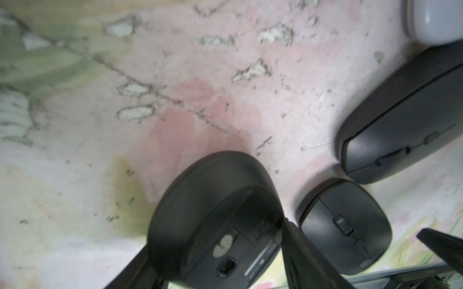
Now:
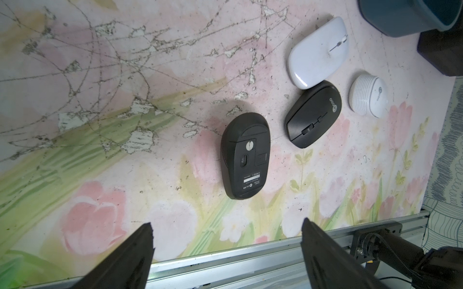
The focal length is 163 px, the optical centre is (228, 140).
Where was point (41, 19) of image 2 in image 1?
out of view
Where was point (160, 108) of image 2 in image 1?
[41, 33]
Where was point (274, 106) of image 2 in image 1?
[344, 76]
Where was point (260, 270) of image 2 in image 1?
out of view
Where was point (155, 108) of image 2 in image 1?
[23, 30]
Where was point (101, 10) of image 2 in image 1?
out of view
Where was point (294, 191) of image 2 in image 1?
hidden
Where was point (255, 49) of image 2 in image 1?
out of view
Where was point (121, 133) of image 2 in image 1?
out of view
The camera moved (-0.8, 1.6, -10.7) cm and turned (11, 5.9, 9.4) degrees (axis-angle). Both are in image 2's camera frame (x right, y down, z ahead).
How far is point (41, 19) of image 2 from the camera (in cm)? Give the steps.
In image 1: out of view, so can't triangulate
Estimated depth ≈ 11.9 cm
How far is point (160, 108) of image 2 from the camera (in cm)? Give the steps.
In image 1: (41, 33)
Lens distortion: small, but non-square pixels can throw off triangulation
Estimated depth ≈ 16.0 cm
